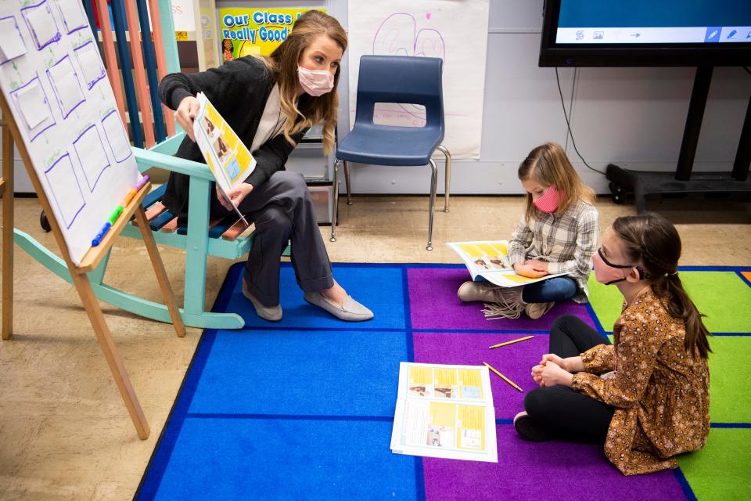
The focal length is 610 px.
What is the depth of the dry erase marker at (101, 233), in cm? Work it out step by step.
Edge pixels: (110, 222), (91, 247)
Real span parallel to the image plane ≈ 7.9 cm
Apparent span = √((110 − 91)² + (247 − 222)²) = 31 px
Depth = focal length × real span / apparent span = 610 × 7.9 / 31 = 155.5 cm
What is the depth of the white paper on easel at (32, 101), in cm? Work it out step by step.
Edge pixels: (25, 86), (41, 123)
Real span parallel to the image plane ≈ 8.9 cm
Apparent span = √((41 − 25)² + (123 − 86)²) = 40 px
Depth = focal length × real span / apparent span = 610 × 8.9 / 40 = 135.7 cm
